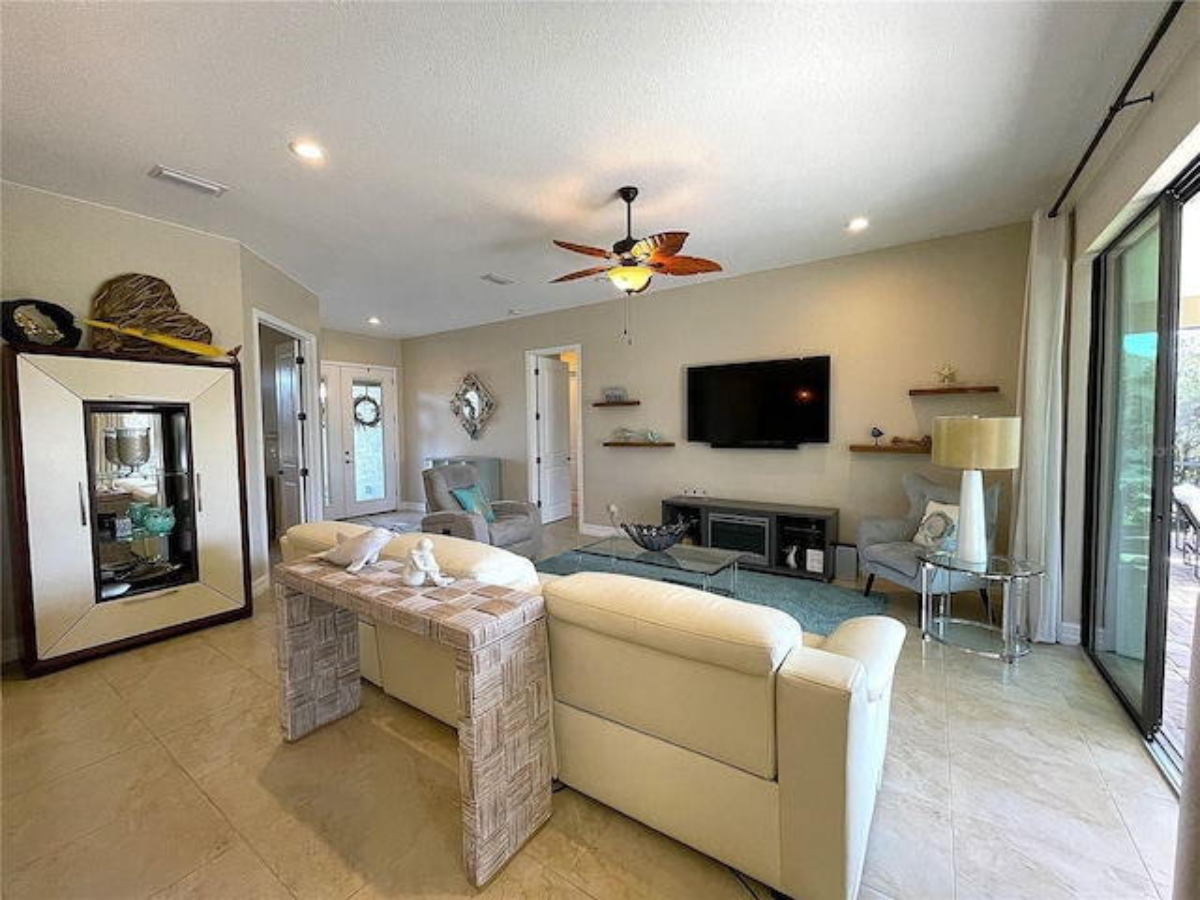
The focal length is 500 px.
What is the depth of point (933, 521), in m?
3.28
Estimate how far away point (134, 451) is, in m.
3.02
